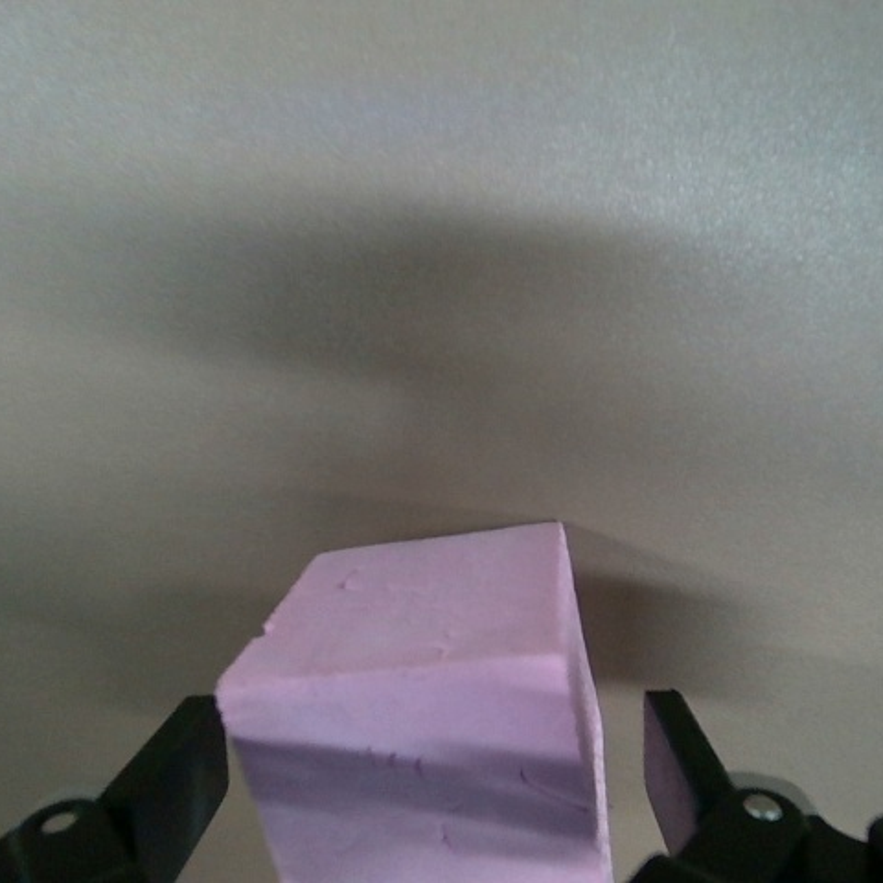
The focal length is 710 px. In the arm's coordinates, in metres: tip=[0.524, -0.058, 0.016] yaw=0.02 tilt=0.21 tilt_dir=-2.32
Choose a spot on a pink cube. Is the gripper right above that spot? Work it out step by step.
Pink cube: at (422, 727)
Where the gripper would land: (435, 703)
Error right in the image ≈ 0.006 m
Error up in the image ≈ 0.024 m (measured parallel to the ground, though from here the point appears below the landing spot)
Image right, in the arm's axes = (cos(yaw), sin(yaw)) = (cos(0.02), sin(0.02)) = (1.000, 0.020)
Image up, in the arm's axes = (-sin(yaw), cos(yaw)) = (-0.020, 1.000)
Move = error right × image right + error up × image up = 0.006 × (1.000, 0.020) + 0.024 × (-0.020, 1.000) = (0.006, 0.024) m
New position = tip + move = (0.524, -0.058) + (0.006, 0.024) = (0.530, -0.034) m
Distance to move = √(0.006² + 0.024²) = 0.025 m
Lined up (within 0.02 m)? 0.025 ≥ 0.02, so no
